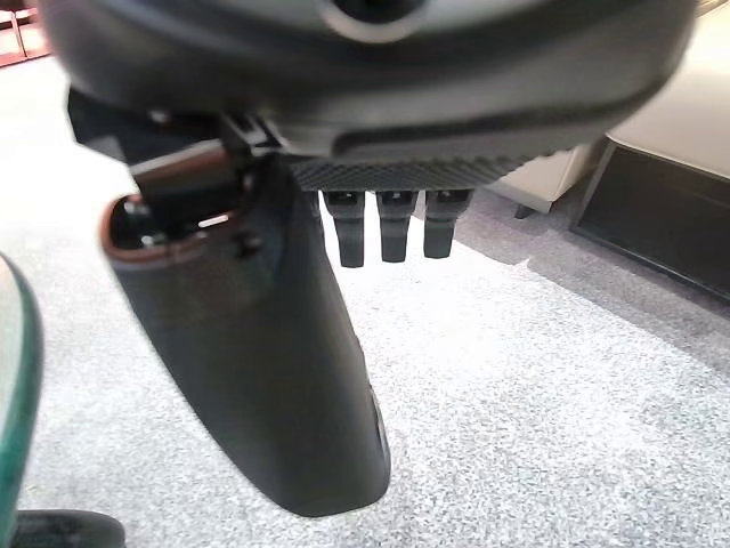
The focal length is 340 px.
Query: Give the depth of the spot at column 230, row 270 relative to the camera.
Result: Approximately 5.7cm
Query: Quick one: how much further out is the spot at column 592, row 275 than the spot at column 405, row 99?
Result: Approximately 55.2cm
Query: How far does the camera sit from the spot at column 520, row 481?
Result: Approximately 38.7cm
Query: What depth would a depth sensor at the camera report for the spot at column 556, row 478?
Result: Approximately 38.6cm
Query: How far does the camera sit from the spot at column 448, row 475?
Result: Approximately 39.8cm
Query: Estimate depth: the spot at column 449, row 312.
Result: Approximately 57.1cm
